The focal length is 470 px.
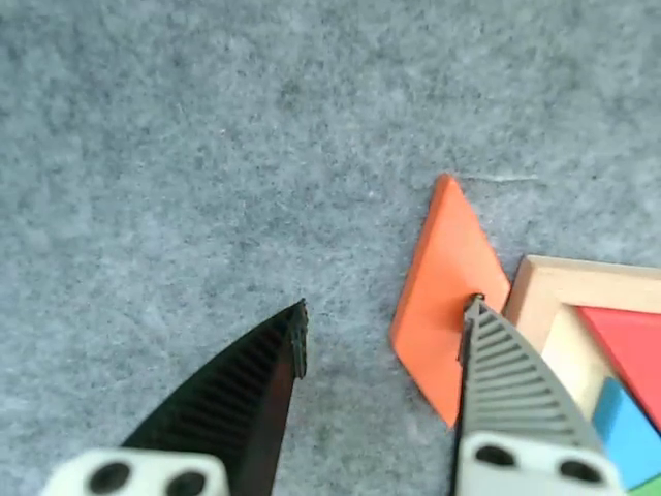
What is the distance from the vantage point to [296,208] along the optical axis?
0.401ft

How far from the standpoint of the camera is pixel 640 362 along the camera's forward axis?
126mm

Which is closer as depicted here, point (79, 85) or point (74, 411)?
point (79, 85)

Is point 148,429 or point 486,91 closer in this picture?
point 148,429

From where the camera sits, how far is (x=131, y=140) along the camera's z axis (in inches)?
4.60

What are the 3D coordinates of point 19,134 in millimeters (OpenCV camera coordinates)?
(-78, -28, 117)

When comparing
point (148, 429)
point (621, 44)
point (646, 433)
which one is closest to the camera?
point (148, 429)

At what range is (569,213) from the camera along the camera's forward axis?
0.400ft

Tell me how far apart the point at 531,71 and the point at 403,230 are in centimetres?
4.8

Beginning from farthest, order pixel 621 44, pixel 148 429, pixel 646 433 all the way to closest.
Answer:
1. pixel 646 433
2. pixel 621 44
3. pixel 148 429

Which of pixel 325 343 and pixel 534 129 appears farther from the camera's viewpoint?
pixel 325 343

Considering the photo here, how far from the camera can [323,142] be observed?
0.116m

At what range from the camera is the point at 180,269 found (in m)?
0.129

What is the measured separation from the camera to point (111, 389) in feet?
0.474

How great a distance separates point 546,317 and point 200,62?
0.107 meters

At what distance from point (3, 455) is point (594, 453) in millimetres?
176

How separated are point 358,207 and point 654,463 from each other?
118 mm

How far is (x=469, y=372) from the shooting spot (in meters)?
0.094

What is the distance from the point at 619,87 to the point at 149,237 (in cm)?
12.3

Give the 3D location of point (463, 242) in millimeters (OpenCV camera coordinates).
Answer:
(35, -2, 121)

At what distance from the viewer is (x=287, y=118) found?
0.114m

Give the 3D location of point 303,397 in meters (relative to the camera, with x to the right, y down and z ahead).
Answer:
(-0.008, 0.046, 0.145)

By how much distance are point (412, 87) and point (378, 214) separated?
0.106ft
